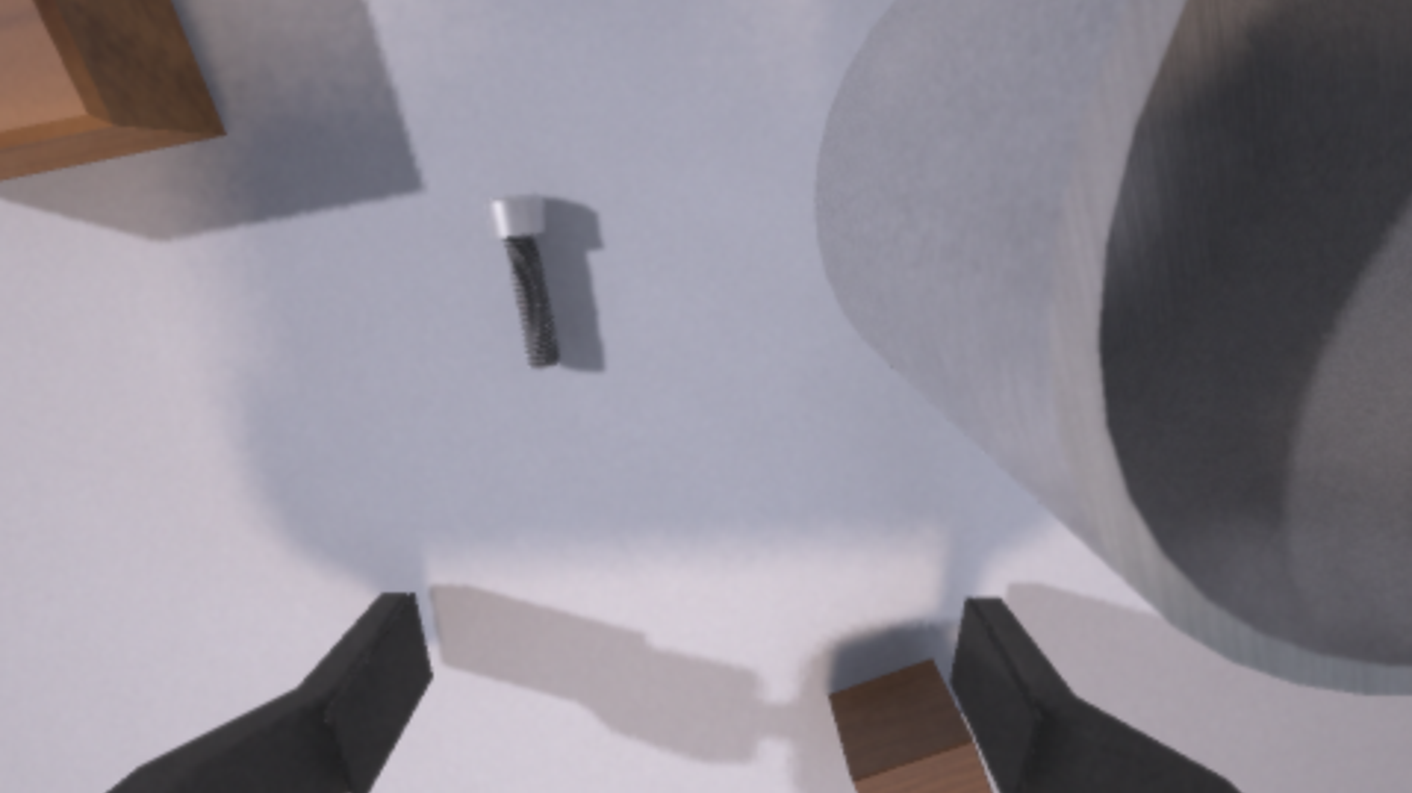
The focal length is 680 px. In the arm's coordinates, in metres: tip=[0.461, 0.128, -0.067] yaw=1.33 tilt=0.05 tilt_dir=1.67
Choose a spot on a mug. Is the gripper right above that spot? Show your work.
Mug: at (1215, 257)
Where the gripper would land: (689, 612)
Offset right in the picture ≈ 0.090 m
Offset up in the picture ≈ 0.073 m
Picture right, in the arm's axes = (cos(yaw), sin(yaw)) = (cos(1.33), sin(1.33)) = (0.238, 0.971)
Picture up, in the arm's axes = (-sin(yaw), cos(yaw)) = (-0.971, 0.238)
Move = offset right × picture right + offset up × picture up = 0.090 × (0.238, 0.971) + 0.073 × (-0.971, 0.238) = (-0.049, 0.105) m
Goal = tip + move = (0.461, 0.128) + (-0.049, 0.105) = (0.412, 0.233) m
Distance to move = √((-0.049)² + 0.105²) = 0.116 m
Lined up (within 0.02 m)? 0.116 ≥ 0.02, so no
